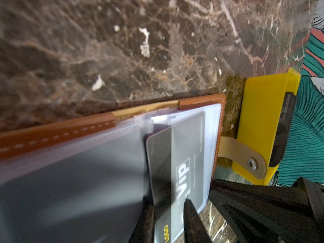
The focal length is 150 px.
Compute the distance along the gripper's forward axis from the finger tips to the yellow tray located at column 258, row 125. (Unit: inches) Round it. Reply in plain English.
Projected onto the approach axis, the distance from the fingertips to the yellow tray located at column 258, row 125 comes to 3 in.
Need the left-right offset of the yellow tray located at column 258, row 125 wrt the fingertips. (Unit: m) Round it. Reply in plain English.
For the fingers to line up with the yellow tray located at column 258, row 125, the hand should shift 0.10 m to the right.
